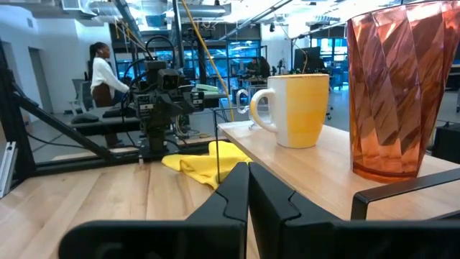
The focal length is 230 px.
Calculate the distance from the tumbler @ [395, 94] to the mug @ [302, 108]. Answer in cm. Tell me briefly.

Estimated: 11.8 centimetres.

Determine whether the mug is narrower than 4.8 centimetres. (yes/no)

no

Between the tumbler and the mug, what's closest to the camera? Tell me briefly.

The tumbler is nearer.

